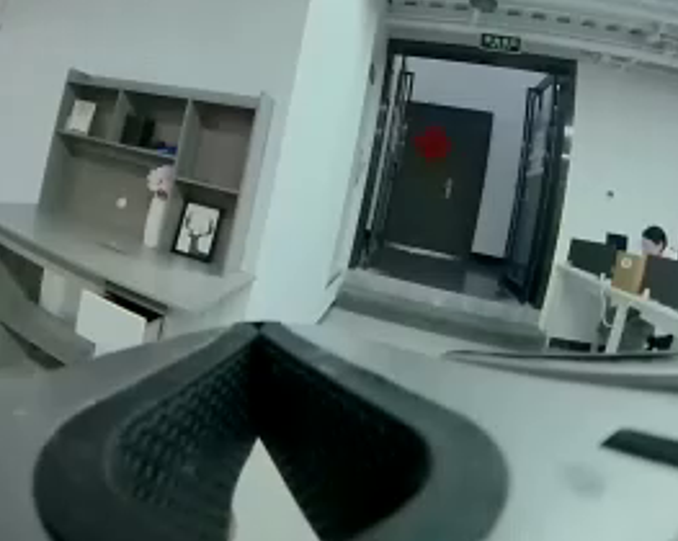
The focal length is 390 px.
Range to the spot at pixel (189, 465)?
The spot at pixel (189, 465) sits about 87 millimeters away.
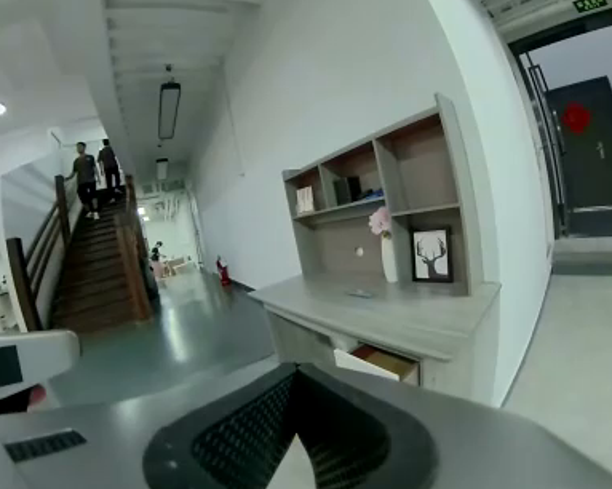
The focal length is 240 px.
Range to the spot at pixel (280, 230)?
The spot at pixel (280, 230) sits about 1811 millimeters away.
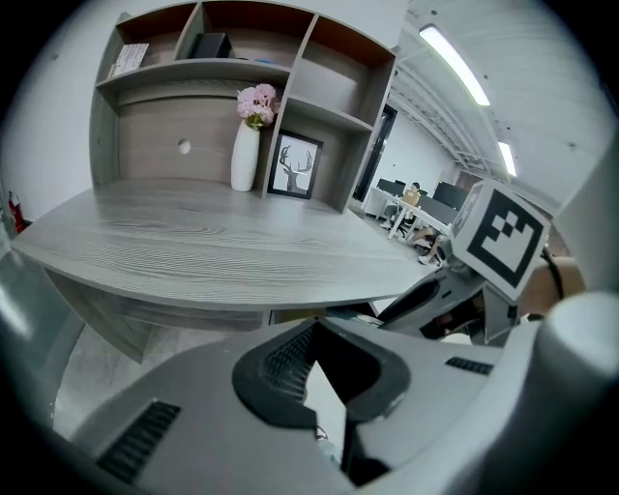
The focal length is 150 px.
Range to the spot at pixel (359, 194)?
The spot at pixel (359, 194) sits about 3436 millimeters away.
